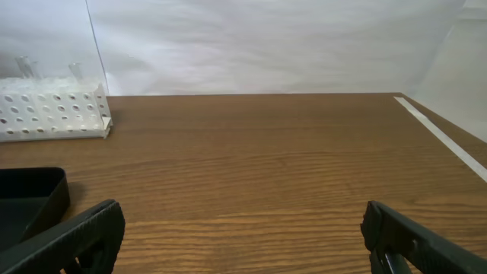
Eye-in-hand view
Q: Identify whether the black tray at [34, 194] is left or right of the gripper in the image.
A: left
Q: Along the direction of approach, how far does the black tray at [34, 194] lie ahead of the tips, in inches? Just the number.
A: 6.5
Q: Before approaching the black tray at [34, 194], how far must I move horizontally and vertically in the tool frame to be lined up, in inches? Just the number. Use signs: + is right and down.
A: [-10.6, 5.4]
